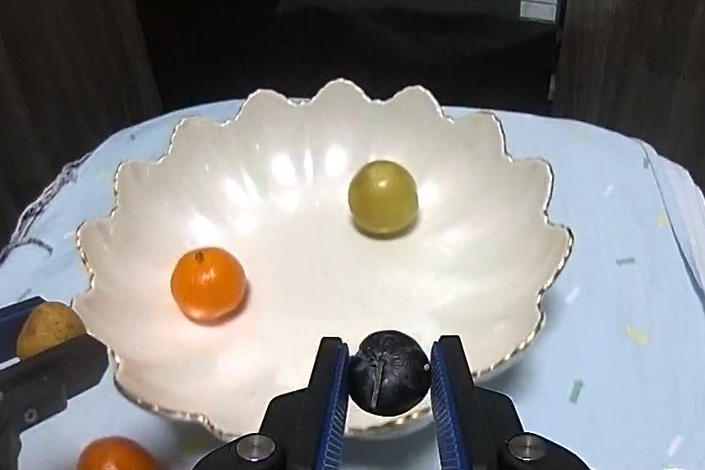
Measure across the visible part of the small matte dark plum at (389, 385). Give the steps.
True size ~ 2.2 cm
Opposite edges: (389, 330), (389, 417)
Size in pixels = 417 - 330 = 87 px
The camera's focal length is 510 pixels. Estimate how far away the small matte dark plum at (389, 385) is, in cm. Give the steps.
Distance = focal length * true size / size in pixels = 510 * 2.2 / 87 = 12.9 cm
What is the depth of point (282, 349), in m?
0.276
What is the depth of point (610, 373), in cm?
25.5
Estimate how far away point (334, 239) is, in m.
0.341
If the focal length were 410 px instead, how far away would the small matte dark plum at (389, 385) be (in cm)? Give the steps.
Distance = focal length * true size / size in pixels = 410 * 2.2 / 87 = 10.4 cm
